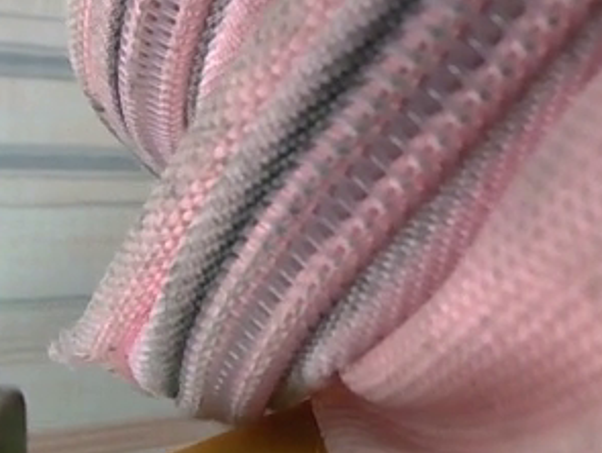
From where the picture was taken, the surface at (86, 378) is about 68.4 cm away.
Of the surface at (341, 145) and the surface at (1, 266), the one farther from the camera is the surface at (1, 266).
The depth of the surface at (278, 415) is 8.2 cm.
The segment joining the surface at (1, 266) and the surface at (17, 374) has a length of 8.5 cm.
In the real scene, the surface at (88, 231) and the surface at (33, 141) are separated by 8.0 cm, point to point.
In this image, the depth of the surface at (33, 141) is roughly 62.2 cm.
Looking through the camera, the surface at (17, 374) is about 66.0 cm away.
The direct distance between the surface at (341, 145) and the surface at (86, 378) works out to 65.6 cm.
